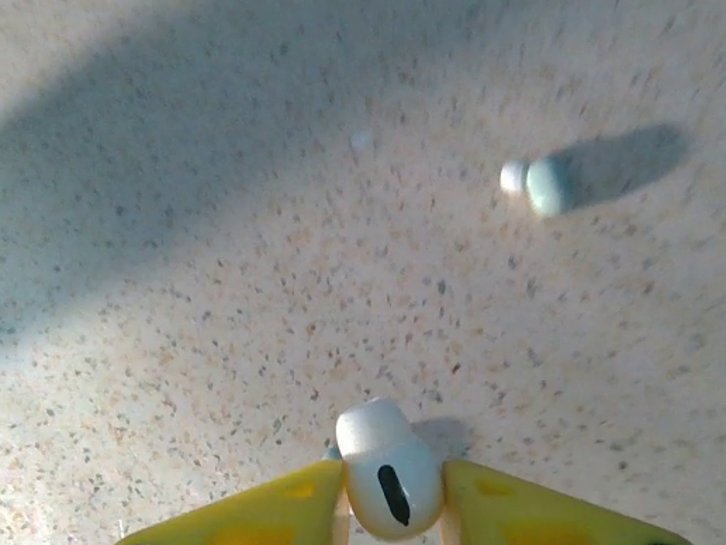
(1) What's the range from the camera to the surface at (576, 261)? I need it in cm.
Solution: Somewhere near 18.6cm.
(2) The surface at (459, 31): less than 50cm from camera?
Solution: yep
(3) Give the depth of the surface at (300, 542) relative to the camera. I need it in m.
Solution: I'd say 0.064m.
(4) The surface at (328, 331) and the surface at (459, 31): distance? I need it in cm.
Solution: About 13.4cm apart.
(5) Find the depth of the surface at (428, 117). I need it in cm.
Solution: That's 22.0cm.
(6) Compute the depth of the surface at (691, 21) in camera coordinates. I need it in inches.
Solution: Around 7.7in.
